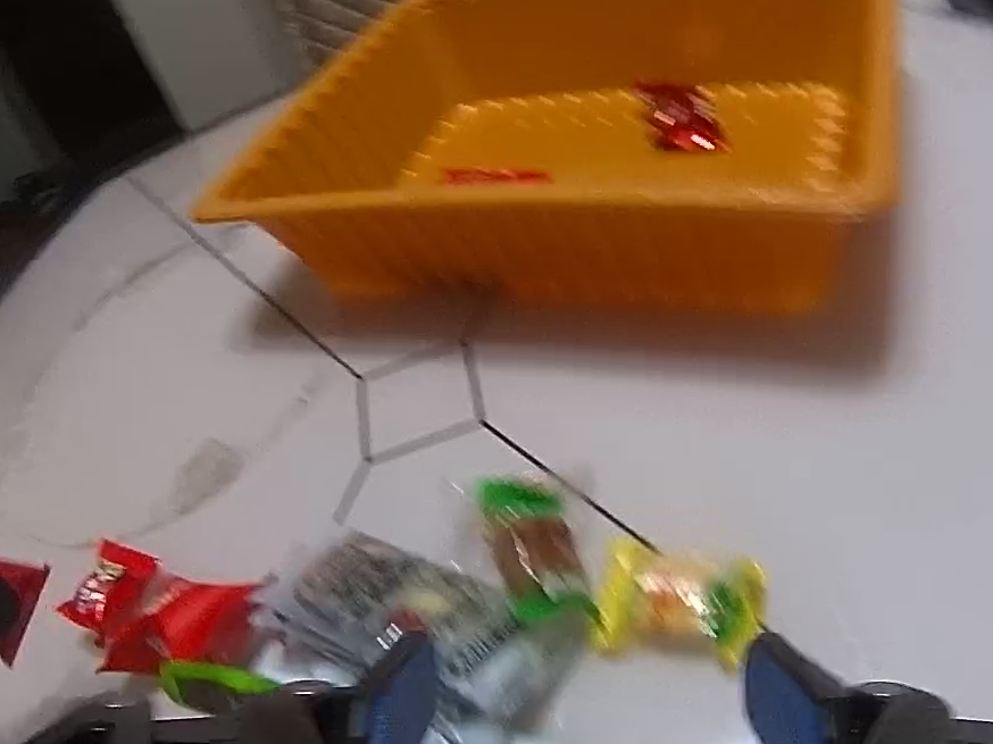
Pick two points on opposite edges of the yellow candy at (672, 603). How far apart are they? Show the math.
Actual size ≈ 4.7 cm
Edge pixels: (596, 593), (764, 616)
Size in pixels = √((764 − 596)² + (616 − 593)²) = 170 px
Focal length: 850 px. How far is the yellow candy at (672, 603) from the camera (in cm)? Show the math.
Distance from the camera = focal length × actual size ÷ size in pixels = 850 × 4.7 ÷ 170 = 23.5 cm
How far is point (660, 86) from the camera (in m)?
0.389
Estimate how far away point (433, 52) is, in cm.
43.5
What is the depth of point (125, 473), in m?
0.333
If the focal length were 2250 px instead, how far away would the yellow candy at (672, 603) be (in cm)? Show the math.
Distance from the camera = focal length × actual size ÷ size in pixels = 2250 × 4.7 ÷ 170 = 62.2 cm
